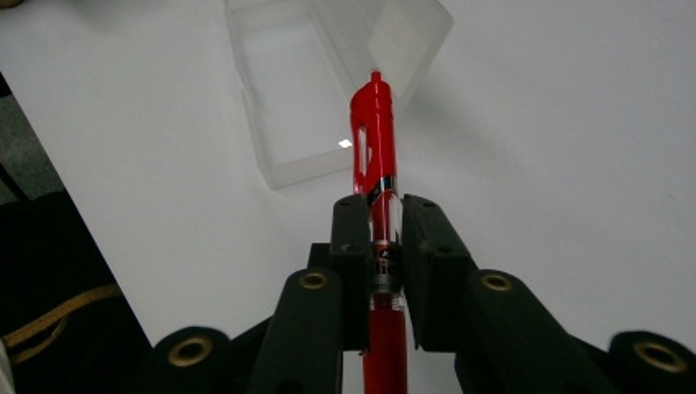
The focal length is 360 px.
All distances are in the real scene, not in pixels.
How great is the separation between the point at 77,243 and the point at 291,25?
26.3cm

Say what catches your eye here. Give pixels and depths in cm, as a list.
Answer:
- pen (375, 140): 10.9 cm

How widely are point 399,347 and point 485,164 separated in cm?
15.9

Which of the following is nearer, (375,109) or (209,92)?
(375,109)

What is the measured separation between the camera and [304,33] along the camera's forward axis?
30.0 cm

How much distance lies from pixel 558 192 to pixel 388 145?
144mm

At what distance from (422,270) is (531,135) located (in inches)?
7.52

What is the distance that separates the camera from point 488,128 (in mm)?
231

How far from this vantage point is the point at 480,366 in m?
0.062

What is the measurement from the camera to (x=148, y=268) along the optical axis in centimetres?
19.1

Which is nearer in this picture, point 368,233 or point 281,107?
point 368,233

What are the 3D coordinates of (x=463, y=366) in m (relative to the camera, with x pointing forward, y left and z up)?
(0.070, -0.023, -0.033)

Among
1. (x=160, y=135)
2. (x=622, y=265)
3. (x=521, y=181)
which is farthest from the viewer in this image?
(x=160, y=135)

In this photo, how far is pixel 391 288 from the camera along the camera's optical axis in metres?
0.086

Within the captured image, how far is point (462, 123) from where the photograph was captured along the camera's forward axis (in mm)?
235

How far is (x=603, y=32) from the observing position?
28.0 cm

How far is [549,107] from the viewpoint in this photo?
0.781ft

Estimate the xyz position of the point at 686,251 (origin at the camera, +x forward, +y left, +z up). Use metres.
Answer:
(0.179, -0.171, -0.028)
